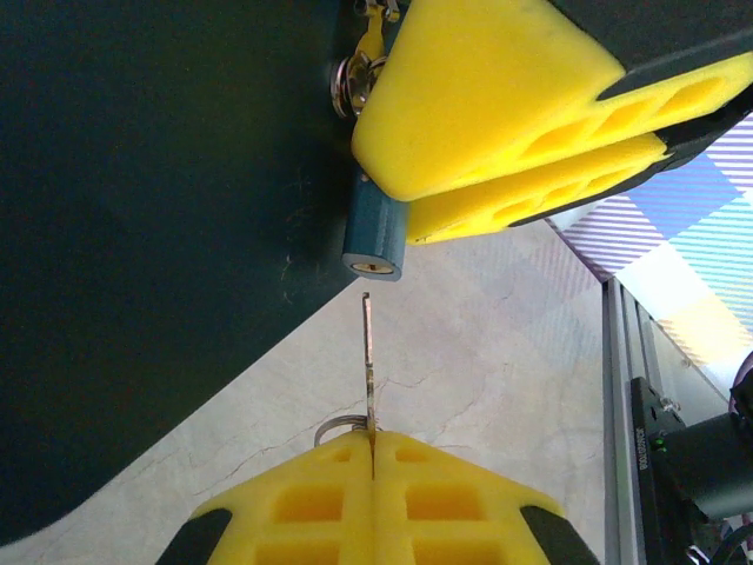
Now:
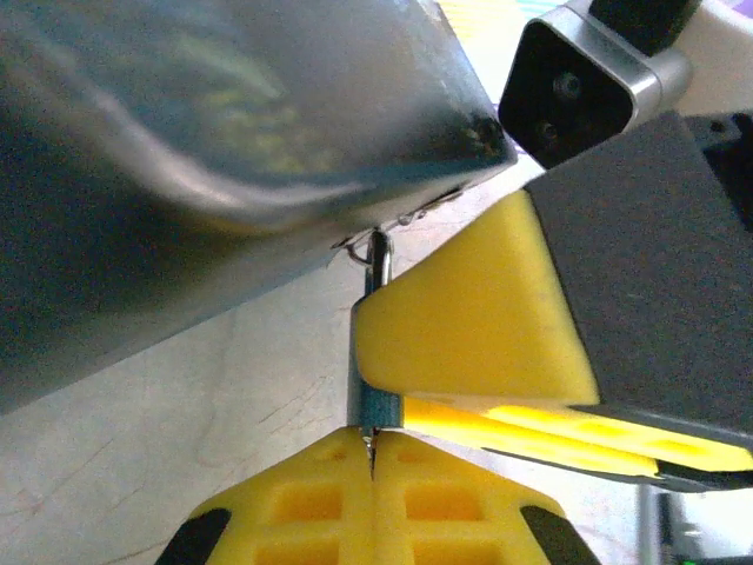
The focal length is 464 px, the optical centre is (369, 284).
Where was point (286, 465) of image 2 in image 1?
on the gripper
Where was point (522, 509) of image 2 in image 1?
on the gripper
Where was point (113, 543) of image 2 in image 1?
out of view
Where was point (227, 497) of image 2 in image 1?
on the gripper
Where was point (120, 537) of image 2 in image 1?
out of view
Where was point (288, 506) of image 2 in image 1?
on the gripper
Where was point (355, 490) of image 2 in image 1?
on the gripper
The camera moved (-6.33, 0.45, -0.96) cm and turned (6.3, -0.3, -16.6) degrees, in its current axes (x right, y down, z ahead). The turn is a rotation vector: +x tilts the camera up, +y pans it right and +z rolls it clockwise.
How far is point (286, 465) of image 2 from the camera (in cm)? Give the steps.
Same point in image 1: it moves with the camera, so can't triangulate
Depth ≈ 7.6 cm
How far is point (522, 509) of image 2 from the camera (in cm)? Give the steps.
Same point in image 1: it moves with the camera, so can't triangulate
Depth ≈ 6.3 cm
